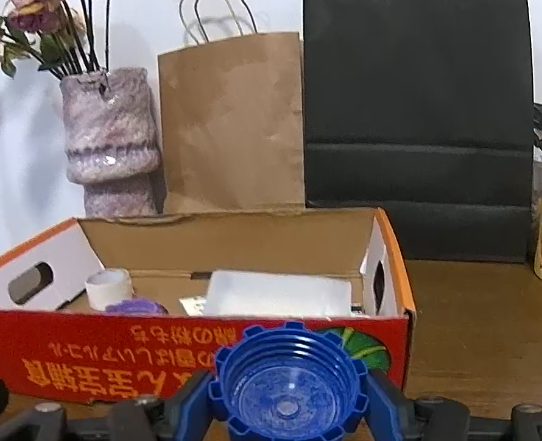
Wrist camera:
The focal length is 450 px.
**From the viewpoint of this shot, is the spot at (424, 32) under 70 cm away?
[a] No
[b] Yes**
b

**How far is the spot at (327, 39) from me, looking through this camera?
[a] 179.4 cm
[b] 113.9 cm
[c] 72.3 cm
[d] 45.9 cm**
d

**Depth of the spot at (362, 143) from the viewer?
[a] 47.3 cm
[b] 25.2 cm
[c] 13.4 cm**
a

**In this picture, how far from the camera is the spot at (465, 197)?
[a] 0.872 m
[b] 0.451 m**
b

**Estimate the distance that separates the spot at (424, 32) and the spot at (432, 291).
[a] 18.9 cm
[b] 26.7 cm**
b

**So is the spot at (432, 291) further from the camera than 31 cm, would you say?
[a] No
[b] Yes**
b

